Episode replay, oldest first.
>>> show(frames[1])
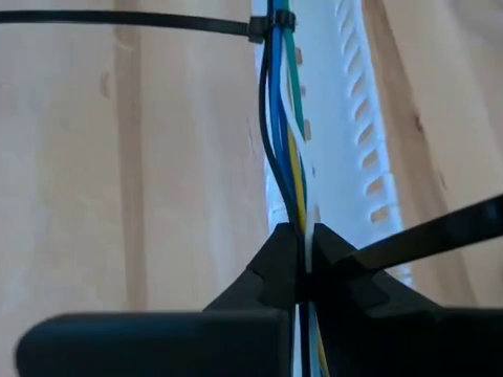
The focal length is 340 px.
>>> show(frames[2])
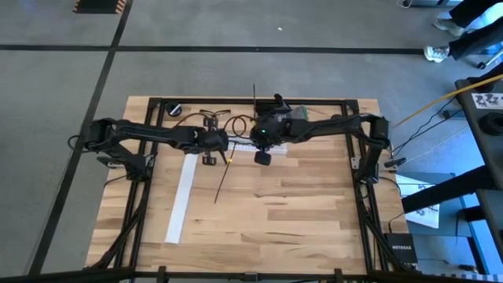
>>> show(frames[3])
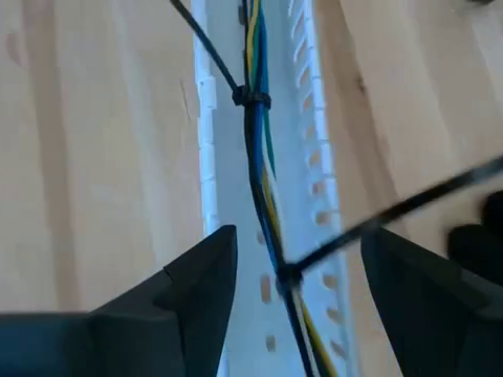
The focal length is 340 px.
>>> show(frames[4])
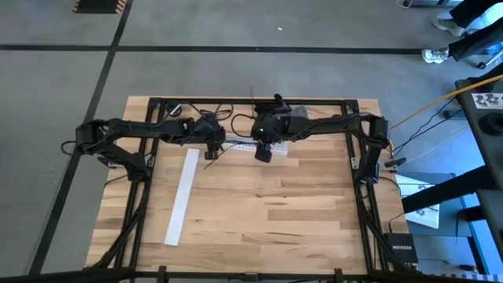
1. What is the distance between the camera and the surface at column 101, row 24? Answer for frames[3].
18.6 cm.
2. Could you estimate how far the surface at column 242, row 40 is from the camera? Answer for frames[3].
19.2 cm.
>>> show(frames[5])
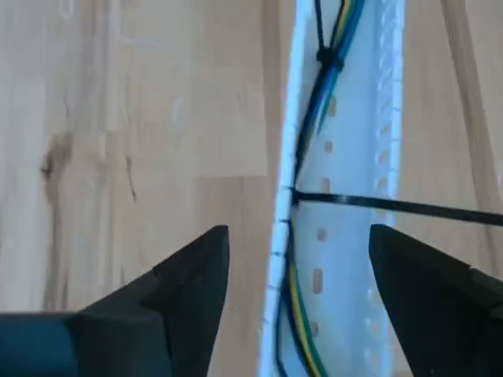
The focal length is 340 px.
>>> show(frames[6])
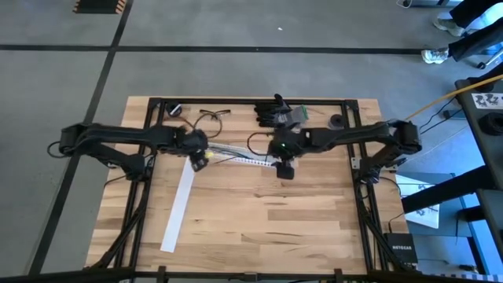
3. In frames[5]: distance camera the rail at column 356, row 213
18.9 cm.
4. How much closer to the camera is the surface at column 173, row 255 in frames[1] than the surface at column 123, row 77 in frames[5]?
3.8 cm.
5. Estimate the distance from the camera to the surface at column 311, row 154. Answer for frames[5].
19.8 cm.
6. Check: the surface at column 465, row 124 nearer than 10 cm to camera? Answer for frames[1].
No.
